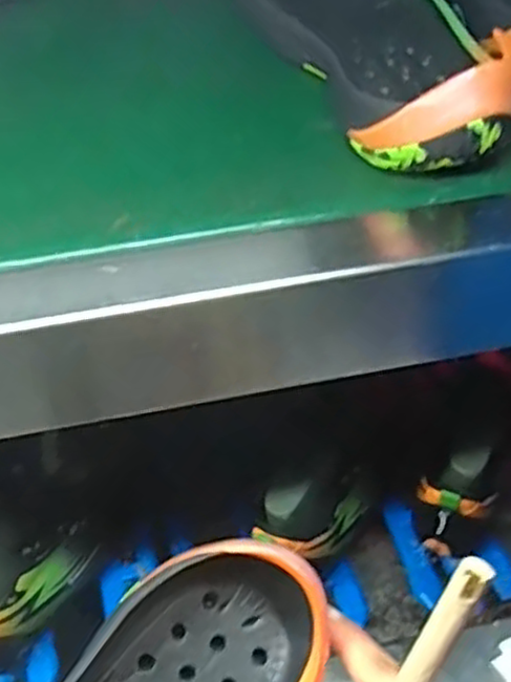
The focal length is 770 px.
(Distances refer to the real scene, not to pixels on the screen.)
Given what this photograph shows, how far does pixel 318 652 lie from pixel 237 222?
8.20 inches

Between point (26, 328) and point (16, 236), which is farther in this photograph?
point (16, 236)

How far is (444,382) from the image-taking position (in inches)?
25.49

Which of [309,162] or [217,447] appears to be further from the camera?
[217,447]

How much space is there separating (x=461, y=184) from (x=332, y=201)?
65 mm

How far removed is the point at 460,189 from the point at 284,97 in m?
0.125

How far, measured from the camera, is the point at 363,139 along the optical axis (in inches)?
16.06

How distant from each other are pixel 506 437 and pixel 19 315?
482 millimetres

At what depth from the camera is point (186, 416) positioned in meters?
0.690

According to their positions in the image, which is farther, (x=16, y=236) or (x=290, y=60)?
(x=290, y=60)

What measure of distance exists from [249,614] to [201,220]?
193 millimetres

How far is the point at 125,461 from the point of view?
68.6cm

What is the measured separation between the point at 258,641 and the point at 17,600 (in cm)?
36.3

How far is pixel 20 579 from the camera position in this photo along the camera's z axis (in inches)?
24.12

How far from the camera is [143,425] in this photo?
0.685 metres

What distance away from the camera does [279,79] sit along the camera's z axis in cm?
47.8

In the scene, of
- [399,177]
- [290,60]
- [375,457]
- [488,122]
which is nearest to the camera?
[488,122]

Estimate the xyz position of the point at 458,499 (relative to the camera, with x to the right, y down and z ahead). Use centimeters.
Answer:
(17.0, 13.5, 65.4)

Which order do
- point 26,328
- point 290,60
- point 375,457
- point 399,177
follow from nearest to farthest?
1. point 26,328
2. point 399,177
3. point 290,60
4. point 375,457

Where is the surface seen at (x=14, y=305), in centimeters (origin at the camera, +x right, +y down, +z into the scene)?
(-10.9, -1.6, 34.3)

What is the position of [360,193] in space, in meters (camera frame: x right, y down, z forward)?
(0.054, -0.076, 0.414)

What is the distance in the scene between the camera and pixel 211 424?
681 millimetres

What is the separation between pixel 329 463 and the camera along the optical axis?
2.111 feet
